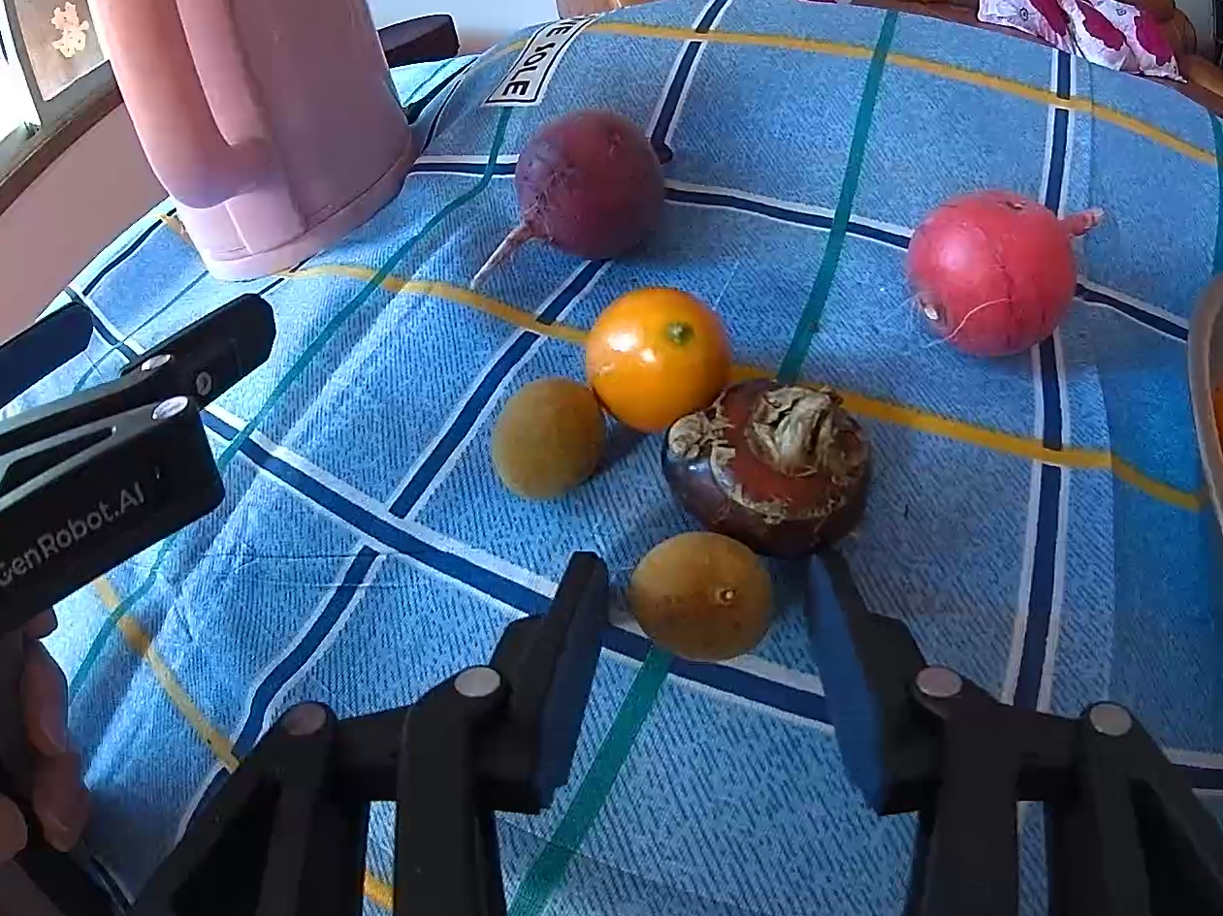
Q: Judging by the image, how wide do you think the small matte yellow-green round fruit is? A rough figure will do. Say it as you would aloud.
A: Three centimetres
Q: What's the depth to the papery crown? A rough figure will do. Say it as you would aloud.
A: Twelve centimetres
Q: Pick the nearer of the shiny orange citrus and the blue checked woven cloth.
A: The blue checked woven cloth
